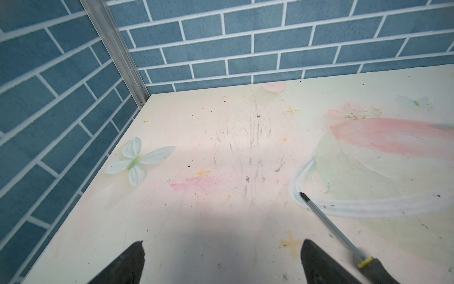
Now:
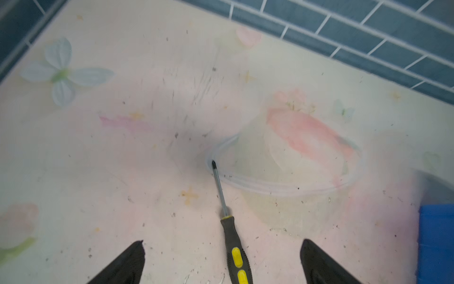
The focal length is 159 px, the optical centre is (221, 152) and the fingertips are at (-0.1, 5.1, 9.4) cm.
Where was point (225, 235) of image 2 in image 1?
out of view
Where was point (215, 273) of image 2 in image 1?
out of view
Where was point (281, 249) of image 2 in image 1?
out of view
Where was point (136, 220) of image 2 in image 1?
out of view
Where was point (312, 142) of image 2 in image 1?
[407, 139]
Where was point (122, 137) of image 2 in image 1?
[194, 197]
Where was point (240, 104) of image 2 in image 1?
[298, 132]
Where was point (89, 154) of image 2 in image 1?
[166, 223]
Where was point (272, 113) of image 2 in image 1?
[336, 129]
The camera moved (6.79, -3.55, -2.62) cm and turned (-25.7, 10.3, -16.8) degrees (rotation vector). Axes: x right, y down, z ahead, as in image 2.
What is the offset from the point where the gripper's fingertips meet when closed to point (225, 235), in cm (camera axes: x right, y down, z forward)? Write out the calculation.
In image 1: out of view, so can't triangulate
Depth ~ 20.0 cm
Right of the camera ~ 0.5 cm
Down from the camera ~ 9.7 cm
From the fingertips = (right, down, depth) - fingertips = (0.5, 9.7, 20.0) - (-0.1, 5.1, 9.4) = (0.6, 4.6, 10.6) cm
Would closing now pinch that exact spot? no
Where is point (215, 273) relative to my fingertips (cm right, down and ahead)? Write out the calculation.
In image 1: out of view, so can't triangulate
Depth ~ 19.7 cm
Right of the camera ~ -0.8 cm
Down from the camera ~ 13.9 cm
From the fingertips = (right, down, depth) - fingertips = (-0.8, 13.9, 19.7) - (-0.1, 5.1, 9.4) = (-0.7, 8.8, 10.3) cm
Would closing now pinch that exact spot? no
